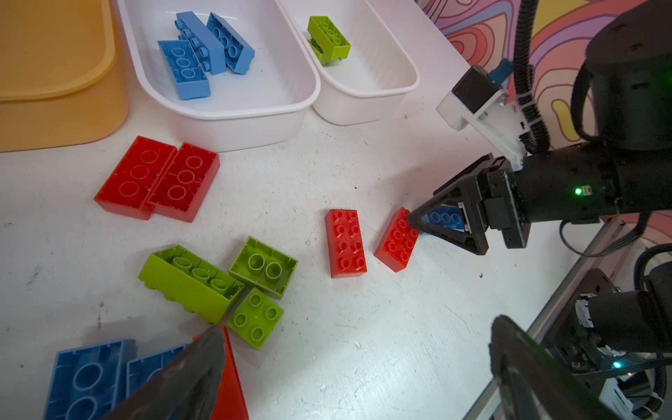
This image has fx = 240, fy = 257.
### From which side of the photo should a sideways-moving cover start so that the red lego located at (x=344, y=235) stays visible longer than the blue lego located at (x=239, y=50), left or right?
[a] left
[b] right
[a]

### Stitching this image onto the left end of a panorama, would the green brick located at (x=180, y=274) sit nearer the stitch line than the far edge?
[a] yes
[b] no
[b]

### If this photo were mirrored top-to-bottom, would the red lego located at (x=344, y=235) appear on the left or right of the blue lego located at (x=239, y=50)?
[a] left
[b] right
[b]

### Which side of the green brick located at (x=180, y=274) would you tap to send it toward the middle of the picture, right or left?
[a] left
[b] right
[a]

